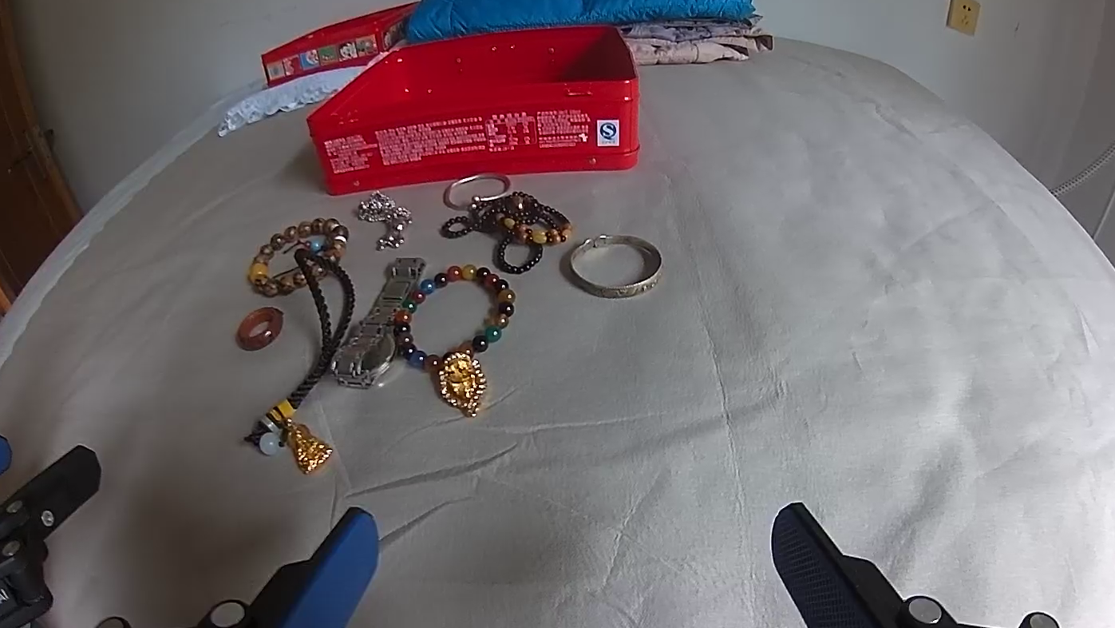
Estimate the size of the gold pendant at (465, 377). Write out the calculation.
True size ≈ 2.3 cm
Endpoints: (449, 404), (477, 360)
Size in the image = √((477 - 449)² + (404 - 360)²) = 52 px
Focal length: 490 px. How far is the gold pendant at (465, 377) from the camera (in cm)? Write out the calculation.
Depth = focal length × true size / size in the image = 490 × 2.3 / 52 = 21.7 cm
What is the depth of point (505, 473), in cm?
18.3
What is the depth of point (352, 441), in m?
0.195
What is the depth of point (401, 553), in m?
0.162
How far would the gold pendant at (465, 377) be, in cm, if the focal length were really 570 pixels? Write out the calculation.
Depth = focal length × true size / size in the image = 570 × 2.3 / 52 = 25.2 cm
